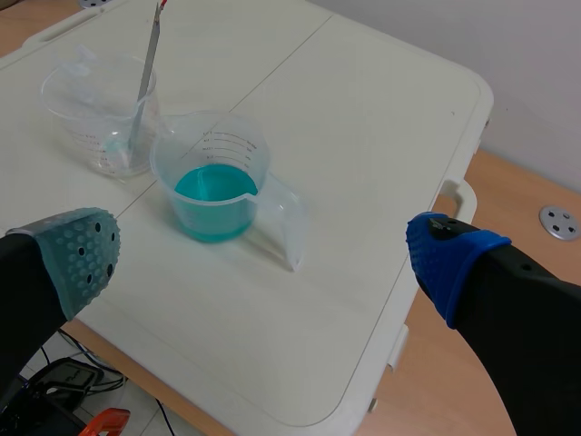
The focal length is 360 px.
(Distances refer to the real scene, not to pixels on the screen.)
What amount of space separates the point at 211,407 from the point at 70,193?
0.794ft

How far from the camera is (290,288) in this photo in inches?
12.93

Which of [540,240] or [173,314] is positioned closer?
[173,314]

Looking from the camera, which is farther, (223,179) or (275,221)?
(223,179)

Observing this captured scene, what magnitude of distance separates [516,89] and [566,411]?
732 millimetres

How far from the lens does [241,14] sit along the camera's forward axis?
1.752ft

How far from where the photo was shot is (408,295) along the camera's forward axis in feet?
1.124

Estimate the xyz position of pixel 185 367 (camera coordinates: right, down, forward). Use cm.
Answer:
(-8.8, 12.1, 28.2)

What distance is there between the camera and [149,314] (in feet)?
0.979

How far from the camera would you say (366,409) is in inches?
11.29

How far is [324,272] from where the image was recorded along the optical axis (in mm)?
342

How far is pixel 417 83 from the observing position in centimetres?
50.6

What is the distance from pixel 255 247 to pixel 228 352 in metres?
0.099

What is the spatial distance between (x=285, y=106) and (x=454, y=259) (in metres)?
0.390

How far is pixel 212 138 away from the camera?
321 mm

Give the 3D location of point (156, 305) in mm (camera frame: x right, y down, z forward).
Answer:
(-119, 77, 303)

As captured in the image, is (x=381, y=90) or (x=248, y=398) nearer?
(x=248, y=398)

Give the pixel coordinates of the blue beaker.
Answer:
(214, 177)
